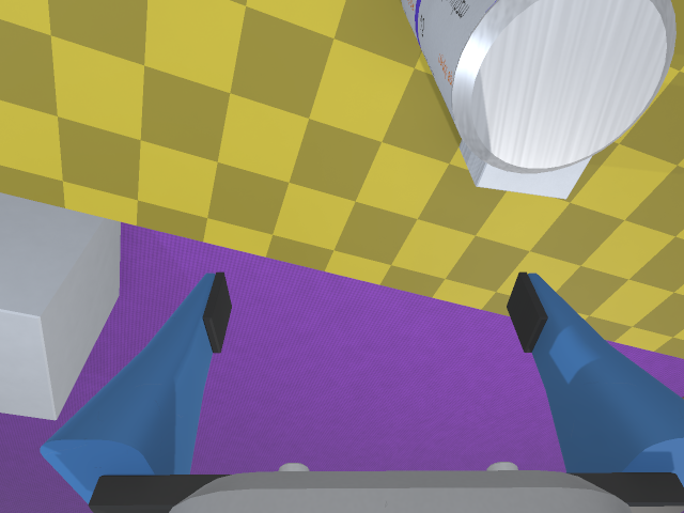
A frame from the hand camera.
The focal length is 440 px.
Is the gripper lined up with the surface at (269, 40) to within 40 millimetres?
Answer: nope
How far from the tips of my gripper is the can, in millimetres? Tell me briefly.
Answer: Close to 72 millimetres.
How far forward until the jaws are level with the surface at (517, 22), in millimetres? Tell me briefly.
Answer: About 15 millimetres.
